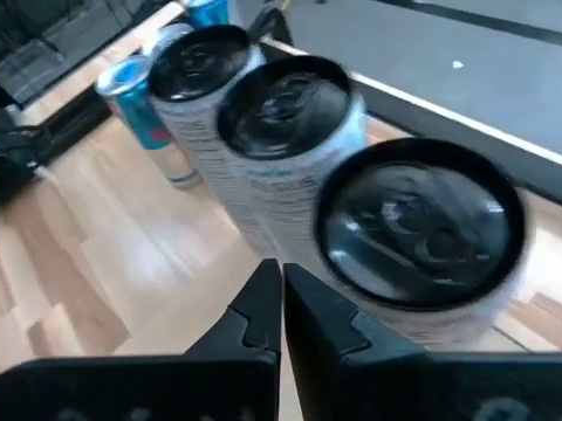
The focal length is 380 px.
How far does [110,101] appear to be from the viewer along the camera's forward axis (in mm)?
321

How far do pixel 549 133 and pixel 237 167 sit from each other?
1.48m

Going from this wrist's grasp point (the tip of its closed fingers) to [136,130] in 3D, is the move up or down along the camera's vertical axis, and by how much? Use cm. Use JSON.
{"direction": "up", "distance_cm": 9.4}

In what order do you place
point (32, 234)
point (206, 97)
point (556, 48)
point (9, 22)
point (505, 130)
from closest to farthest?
point (206, 97), point (32, 234), point (505, 130), point (556, 48), point (9, 22)

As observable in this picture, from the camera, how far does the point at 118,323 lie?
0.34 m

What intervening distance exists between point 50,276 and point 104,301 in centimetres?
8.7

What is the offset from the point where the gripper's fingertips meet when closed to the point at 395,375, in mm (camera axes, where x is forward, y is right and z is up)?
(-66, 10, 0)

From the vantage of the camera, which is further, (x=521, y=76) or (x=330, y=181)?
(x=521, y=76)

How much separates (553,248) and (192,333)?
272 mm

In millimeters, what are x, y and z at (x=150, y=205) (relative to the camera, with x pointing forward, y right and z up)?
(418, -148, 6)

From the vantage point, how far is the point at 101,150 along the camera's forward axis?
49.9cm

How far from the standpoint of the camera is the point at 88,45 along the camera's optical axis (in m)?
2.60

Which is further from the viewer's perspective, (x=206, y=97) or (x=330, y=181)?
(x=206, y=97)

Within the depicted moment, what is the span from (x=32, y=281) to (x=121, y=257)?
11.3 centimetres

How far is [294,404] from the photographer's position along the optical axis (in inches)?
9.23

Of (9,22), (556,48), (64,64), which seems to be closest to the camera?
(556,48)

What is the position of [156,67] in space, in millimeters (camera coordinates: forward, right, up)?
(185, -62, 72)

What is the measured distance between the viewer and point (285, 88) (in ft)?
0.50

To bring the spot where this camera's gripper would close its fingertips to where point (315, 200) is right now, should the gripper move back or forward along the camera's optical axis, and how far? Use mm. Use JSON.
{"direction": "forward", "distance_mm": 34}

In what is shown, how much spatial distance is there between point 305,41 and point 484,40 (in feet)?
2.67

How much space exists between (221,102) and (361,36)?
1.92 meters

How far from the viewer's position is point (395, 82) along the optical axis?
1.61 meters

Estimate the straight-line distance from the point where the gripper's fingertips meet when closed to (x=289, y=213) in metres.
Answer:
0.05

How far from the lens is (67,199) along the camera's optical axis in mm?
461

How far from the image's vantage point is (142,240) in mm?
393

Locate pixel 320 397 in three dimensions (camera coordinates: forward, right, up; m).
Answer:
(0.071, 0.007, -0.035)

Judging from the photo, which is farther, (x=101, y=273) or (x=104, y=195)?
(x=104, y=195)
